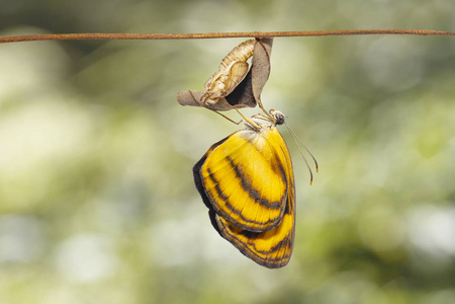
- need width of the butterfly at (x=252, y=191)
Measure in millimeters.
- 17 mm, roughly.
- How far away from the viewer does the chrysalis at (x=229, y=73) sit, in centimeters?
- About 11.6 cm from the camera.
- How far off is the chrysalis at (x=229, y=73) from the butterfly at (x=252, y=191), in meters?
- 0.024 m
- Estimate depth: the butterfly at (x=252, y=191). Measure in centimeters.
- Estimated at 12.8 cm.
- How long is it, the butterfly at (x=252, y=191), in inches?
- 1.1 in or so.
